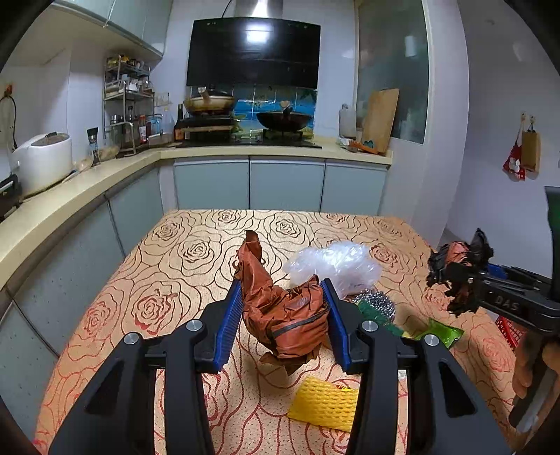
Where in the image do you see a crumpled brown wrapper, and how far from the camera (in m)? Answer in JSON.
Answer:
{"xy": [280, 308], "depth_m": 0.100}

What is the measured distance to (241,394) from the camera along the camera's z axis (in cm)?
16.2

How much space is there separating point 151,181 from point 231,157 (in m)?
0.377

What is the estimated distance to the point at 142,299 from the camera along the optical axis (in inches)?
9.94

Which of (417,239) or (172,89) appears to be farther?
(172,89)

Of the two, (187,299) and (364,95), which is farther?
(364,95)

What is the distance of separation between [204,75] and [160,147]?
21.45 inches

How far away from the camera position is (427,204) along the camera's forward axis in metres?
0.870

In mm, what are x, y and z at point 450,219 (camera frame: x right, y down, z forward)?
(1922, -147, 1867)

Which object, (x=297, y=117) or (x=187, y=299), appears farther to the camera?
(x=297, y=117)

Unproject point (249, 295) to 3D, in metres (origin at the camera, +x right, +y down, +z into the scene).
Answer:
(-0.016, 0.033, 0.112)

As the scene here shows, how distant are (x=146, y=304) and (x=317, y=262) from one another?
239mm

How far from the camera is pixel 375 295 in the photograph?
0.218 meters

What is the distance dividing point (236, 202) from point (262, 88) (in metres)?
0.854

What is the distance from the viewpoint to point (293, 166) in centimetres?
97.5

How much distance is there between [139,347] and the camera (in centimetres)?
5.6

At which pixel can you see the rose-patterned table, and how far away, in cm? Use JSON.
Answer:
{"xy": [196, 252], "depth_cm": 36.5}

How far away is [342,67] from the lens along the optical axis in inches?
46.58

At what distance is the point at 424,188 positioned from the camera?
0.825m
